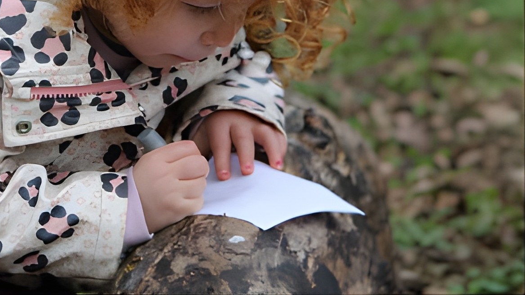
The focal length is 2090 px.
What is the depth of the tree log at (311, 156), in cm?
164.4
